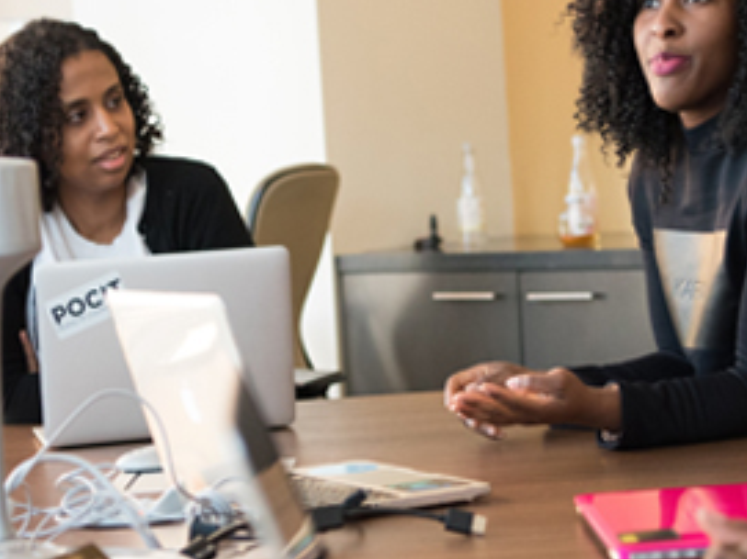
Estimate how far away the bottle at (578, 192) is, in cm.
423.0
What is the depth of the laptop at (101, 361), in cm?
206.4
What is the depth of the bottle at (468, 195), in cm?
460.5
